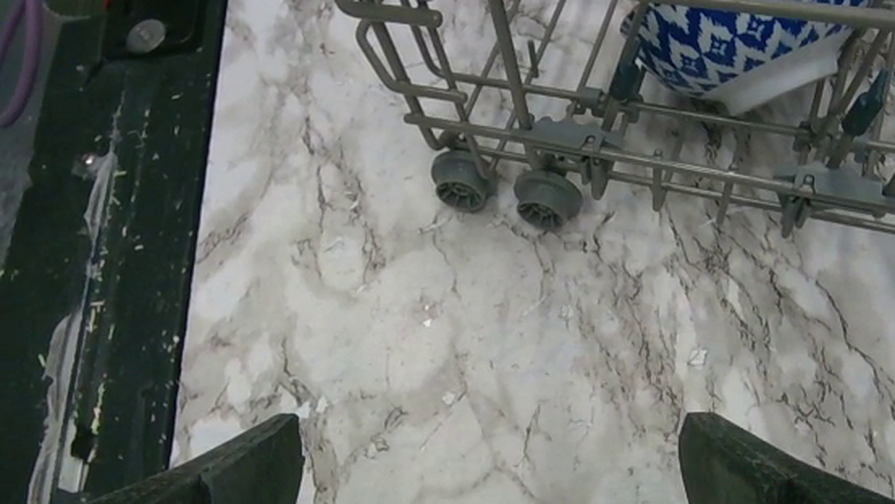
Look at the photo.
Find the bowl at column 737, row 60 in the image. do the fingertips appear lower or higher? Lower.
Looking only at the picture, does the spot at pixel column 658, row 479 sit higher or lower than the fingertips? Lower.
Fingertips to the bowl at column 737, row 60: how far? 20.1 centimetres.
